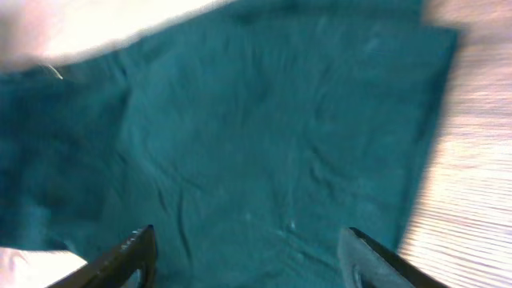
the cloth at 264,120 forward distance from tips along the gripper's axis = 13.1 centimetres.
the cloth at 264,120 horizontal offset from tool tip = Right by 0.8 centimetres.
